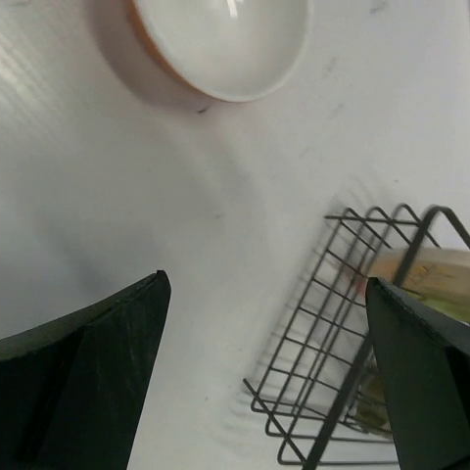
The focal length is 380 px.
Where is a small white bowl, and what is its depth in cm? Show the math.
Location: (236, 49)
Edge pixels: (149, 50), (303, 50)
Size in pixels = 303 - 149 = 154 px
Real size ~ 9.7 cm
Depth = focal length * real size / size in pixels = 380 * 9.7 / 154 = 23.9 cm
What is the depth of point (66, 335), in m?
0.086
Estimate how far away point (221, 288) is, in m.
0.318
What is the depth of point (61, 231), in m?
0.227
